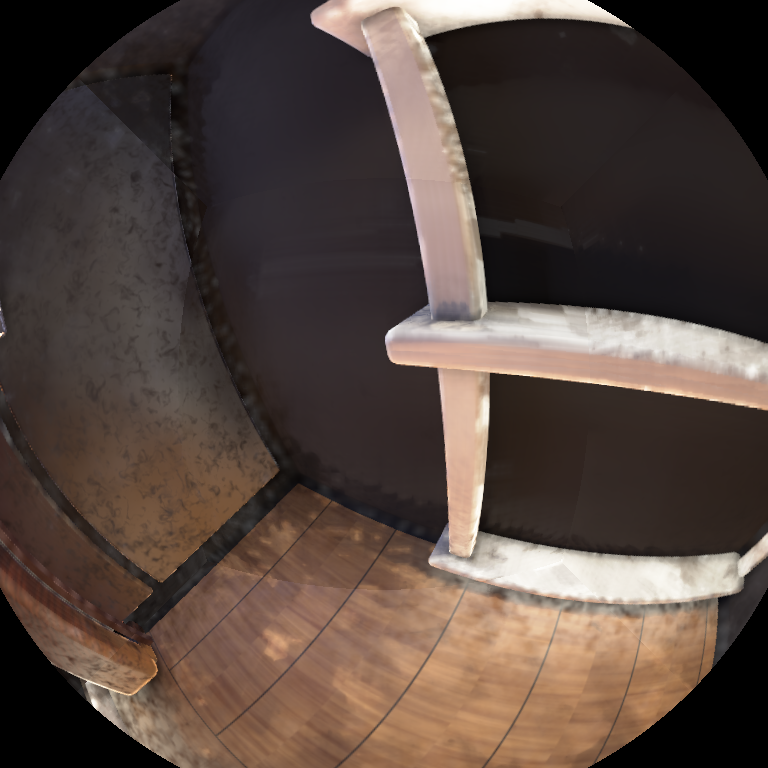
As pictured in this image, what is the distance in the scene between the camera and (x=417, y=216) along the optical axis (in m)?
0.19

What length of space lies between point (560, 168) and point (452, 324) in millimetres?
205

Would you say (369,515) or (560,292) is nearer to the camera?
(560,292)

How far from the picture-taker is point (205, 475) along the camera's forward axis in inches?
22.91

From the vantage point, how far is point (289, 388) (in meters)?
0.60

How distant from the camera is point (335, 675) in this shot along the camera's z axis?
29.9 centimetres

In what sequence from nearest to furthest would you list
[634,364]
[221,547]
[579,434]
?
1. [634,364]
2. [579,434]
3. [221,547]

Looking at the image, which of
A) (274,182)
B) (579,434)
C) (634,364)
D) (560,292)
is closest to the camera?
(634,364)

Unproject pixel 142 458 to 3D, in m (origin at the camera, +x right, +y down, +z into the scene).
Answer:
(-0.588, 0.181, 0.427)

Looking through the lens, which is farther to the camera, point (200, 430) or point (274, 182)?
point (200, 430)

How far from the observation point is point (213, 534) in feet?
1.97

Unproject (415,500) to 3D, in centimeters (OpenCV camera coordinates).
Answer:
(7.3, 27.1, 56.7)

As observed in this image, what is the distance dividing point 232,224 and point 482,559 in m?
0.89

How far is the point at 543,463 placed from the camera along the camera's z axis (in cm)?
33.5

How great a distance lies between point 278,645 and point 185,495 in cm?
46.0

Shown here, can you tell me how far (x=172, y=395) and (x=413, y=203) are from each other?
65.6cm

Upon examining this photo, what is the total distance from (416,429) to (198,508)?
655 millimetres

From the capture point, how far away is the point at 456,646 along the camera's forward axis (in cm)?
33.3

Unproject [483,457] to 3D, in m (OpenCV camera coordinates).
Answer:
(0.132, 0.097, 0.320)

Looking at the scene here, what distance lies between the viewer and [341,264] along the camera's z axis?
1.141 ft

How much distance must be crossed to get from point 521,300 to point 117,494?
34.63 inches

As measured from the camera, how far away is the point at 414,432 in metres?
0.45

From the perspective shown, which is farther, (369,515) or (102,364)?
(369,515)
